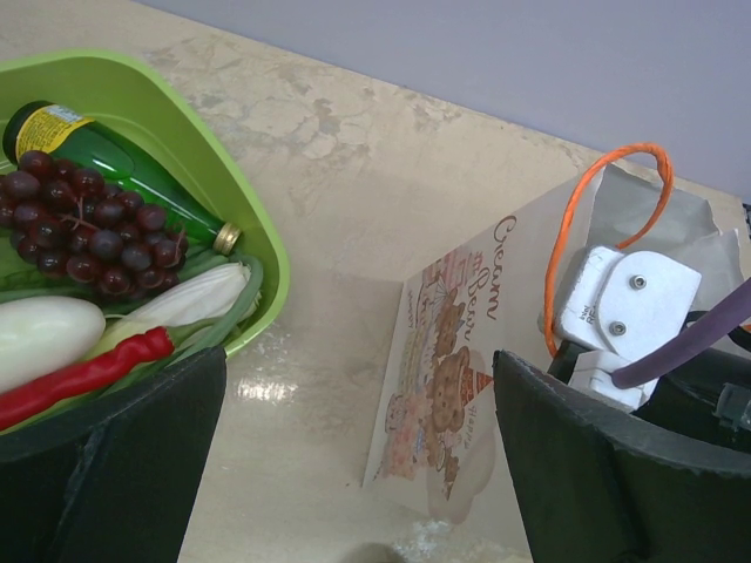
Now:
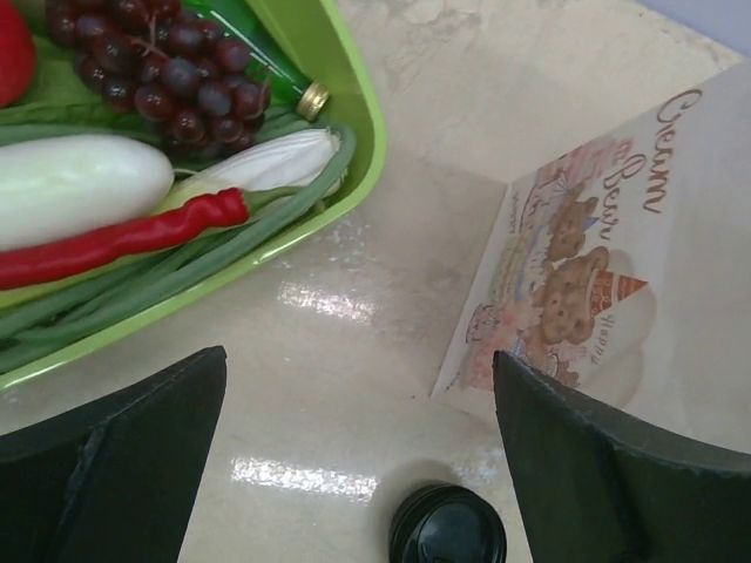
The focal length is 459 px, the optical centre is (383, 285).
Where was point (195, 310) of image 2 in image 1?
hidden
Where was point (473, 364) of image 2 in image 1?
[392, 452]
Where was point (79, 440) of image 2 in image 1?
on the gripper
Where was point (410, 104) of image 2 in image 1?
[315, 225]
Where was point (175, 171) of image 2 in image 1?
[106, 318]
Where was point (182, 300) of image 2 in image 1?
hidden
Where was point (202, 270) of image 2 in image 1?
hidden
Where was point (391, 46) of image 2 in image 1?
[294, 179]
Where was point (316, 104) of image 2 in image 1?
[229, 241]
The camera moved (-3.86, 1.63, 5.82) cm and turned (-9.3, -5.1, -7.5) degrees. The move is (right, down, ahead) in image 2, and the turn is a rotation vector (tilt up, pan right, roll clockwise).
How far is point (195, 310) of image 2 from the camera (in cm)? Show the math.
In image 1: hidden, so can't triangulate
Depth by eye ~ 34.2 cm
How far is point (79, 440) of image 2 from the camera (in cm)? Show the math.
In image 1: it moves with the camera, so can't triangulate
Depth by eye ~ 7.7 cm
